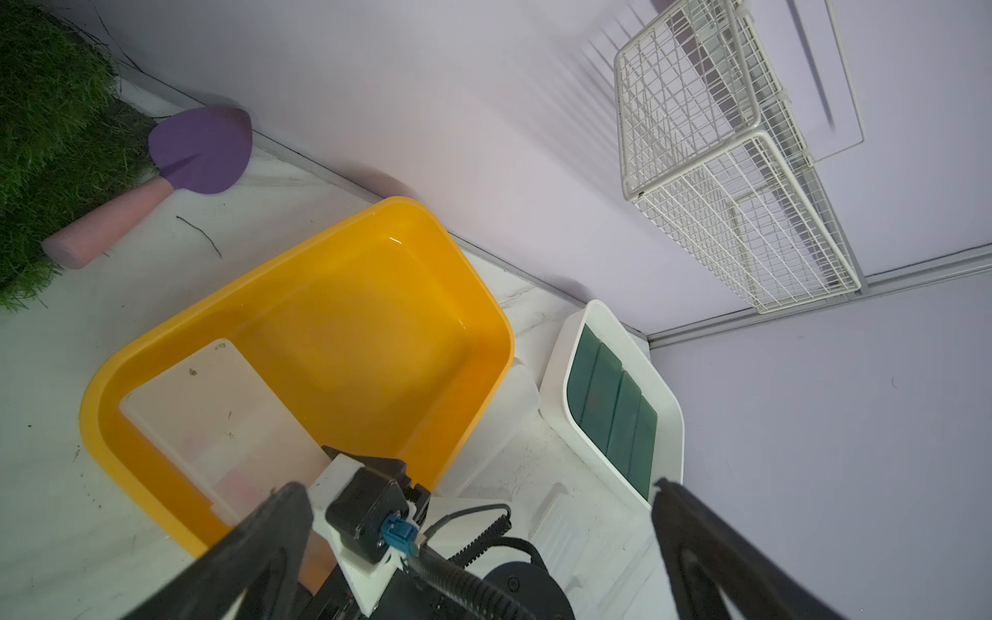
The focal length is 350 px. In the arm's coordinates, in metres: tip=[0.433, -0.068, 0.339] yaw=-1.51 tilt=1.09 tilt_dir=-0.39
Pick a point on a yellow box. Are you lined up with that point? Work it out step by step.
Yellow box: pixel (367, 321)
Where the gripper would land if lowered straight down: (264, 492)
Offset right in the image ≈ 0.066 m
Offset up in the image ≈ 0.172 m
Image right, in the arm's axes = (cos(yaw), sin(yaw)) = (cos(-1.51), sin(-1.51)) = (0.061, -0.998)
Image up, in the arm's axes = (-sin(yaw), cos(yaw)) = (0.998, 0.061)
Move = offset right · image right + offset up · image up = 0.066 · (0.061, -0.998) + 0.172 · (0.998, 0.061) = (0.176, -0.055) m
Target = tip + move = (0.433, -0.068) + (0.176, -0.055) = (0.609, -0.123) m
Distance to move = √(0.176² + (-0.055)²) = 0.184 m
Lined up (within 0.02 m)? 0.184 ≥ 0.02, so no
